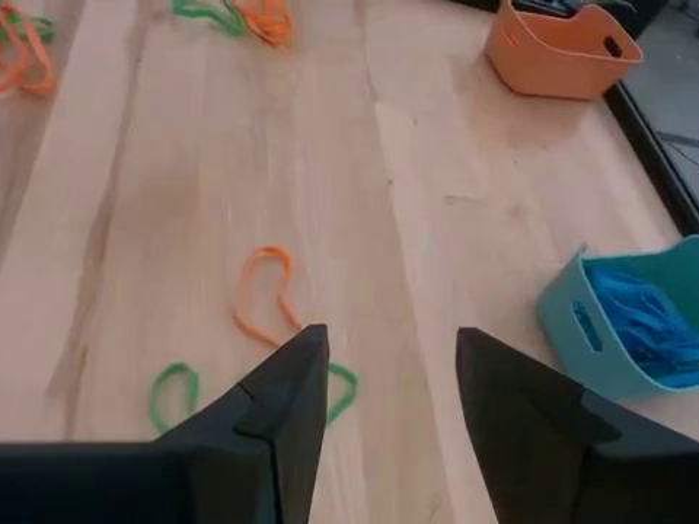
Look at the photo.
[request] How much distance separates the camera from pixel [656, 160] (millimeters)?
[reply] Around 480 mm
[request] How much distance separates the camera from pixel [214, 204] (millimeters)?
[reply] Around 304 mm
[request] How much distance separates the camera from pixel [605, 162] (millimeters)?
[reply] Around 473 mm
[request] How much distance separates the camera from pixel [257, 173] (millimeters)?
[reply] Around 329 mm
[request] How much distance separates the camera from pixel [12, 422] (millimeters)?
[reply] Around 210 mm
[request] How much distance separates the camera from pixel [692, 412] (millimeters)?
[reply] Around 334 mm
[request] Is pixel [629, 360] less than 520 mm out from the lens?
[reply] Yes
